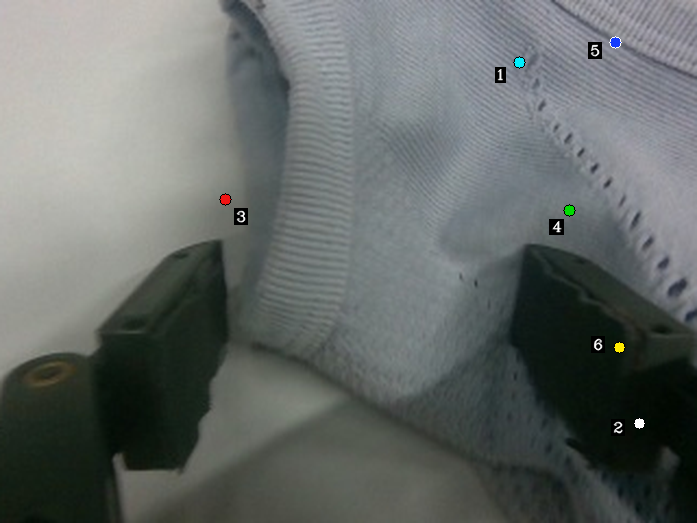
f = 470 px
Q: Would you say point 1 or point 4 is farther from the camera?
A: point 1
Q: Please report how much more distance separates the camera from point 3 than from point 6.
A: 3.8 cm
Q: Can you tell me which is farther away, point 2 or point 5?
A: point 5
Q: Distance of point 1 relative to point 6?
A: 9.4 cm
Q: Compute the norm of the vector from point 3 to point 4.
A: 8.0 cm
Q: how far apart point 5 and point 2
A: 11.7 cm
